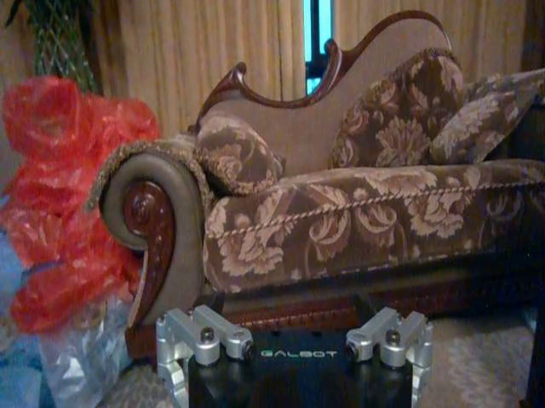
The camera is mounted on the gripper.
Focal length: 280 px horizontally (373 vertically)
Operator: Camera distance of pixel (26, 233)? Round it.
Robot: 108 centimetres
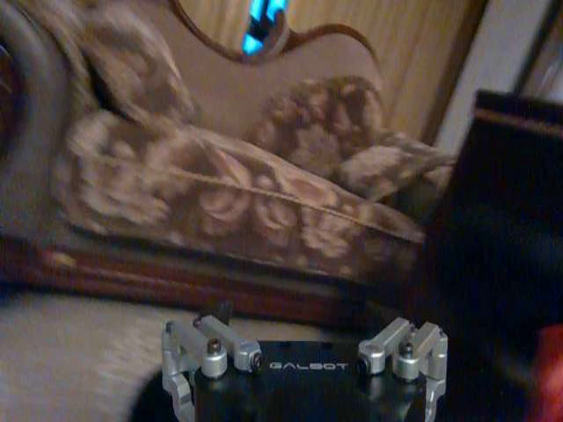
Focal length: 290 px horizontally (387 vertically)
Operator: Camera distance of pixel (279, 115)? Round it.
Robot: 149 centimetres
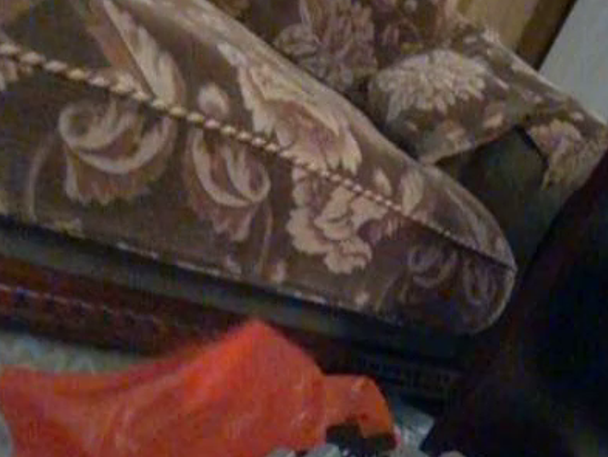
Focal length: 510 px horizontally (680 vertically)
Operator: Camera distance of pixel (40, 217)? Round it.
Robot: 65 centimetres
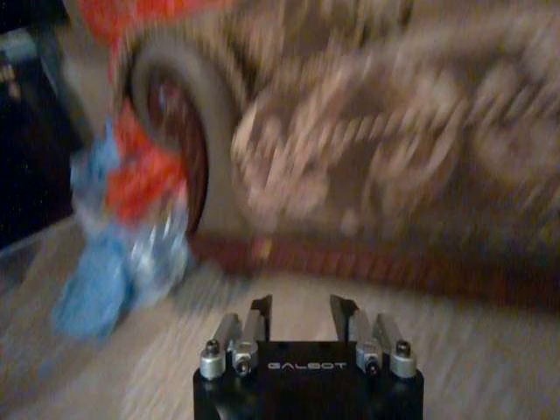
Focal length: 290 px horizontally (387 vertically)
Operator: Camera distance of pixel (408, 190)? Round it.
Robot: 49 centimetres
